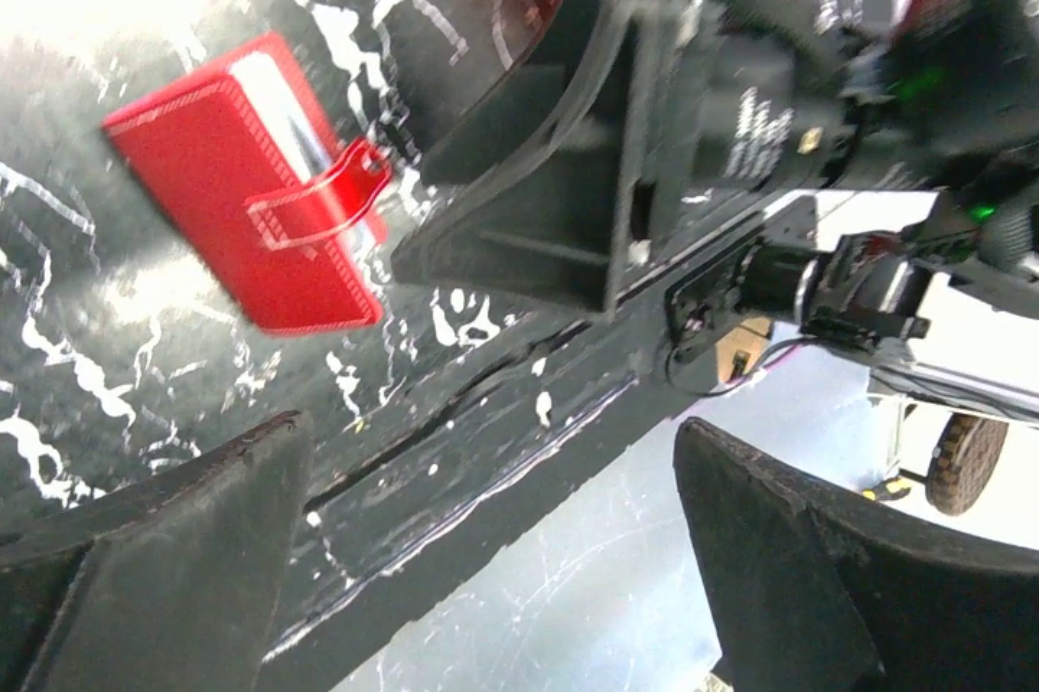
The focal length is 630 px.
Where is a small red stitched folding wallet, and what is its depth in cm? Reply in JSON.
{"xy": [225, 140], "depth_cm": 21.7}
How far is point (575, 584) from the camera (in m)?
0.509
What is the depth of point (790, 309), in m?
0.476
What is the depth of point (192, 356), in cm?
28.2
